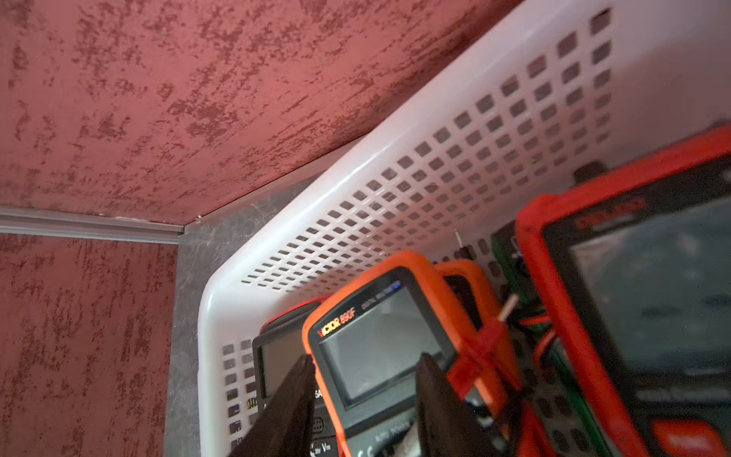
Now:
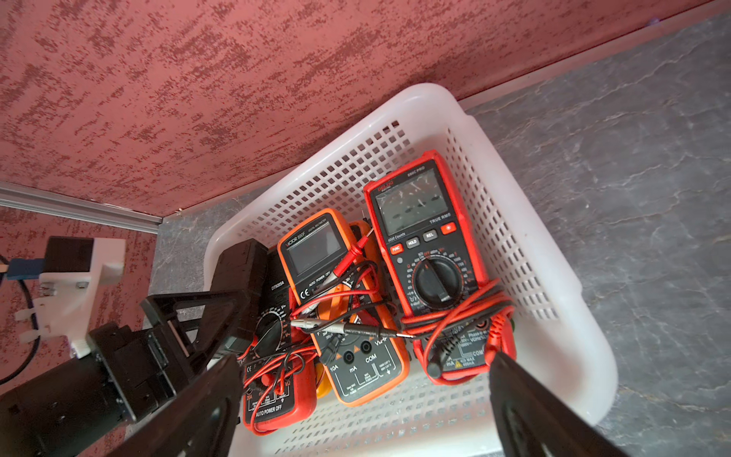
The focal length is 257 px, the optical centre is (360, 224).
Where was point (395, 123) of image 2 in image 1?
[592, 24]
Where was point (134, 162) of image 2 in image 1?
[119, 169]
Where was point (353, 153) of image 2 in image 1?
[460, 122]
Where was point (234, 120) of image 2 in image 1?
[225, 90]
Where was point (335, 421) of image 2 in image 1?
out of view
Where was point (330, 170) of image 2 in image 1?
[403, 166]
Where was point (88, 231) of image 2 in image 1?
[103, 250]
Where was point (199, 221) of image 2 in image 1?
[216, 233]
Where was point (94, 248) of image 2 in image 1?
moved
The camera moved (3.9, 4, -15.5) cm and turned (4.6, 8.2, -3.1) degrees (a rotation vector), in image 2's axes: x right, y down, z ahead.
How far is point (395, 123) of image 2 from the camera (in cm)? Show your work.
In image 1: (592, 24)
Lens distortion: small, but non-square pixels can throw off triangulation
Depth by eye ≈ 26.7 cm
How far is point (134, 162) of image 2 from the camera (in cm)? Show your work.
In image 1: (119, 169)
Lens distortion: small
Without the rotation = (119, 169) rotated by (-4.6, -8.2, 3.1) degrees = (48, 167)
Disparity in x = 48 − 134 = -86 px
Pixels from centre = 48 − 360 = -312 px
Depth = (focal length × move right − pixels from centre × move ahead) / disparity = (257 × 3.9 − (-312) × (-15.5)) / (-86) = (1002.3 − 4836) / (-86) = -3833.7 / (-86) = 44.6 cm
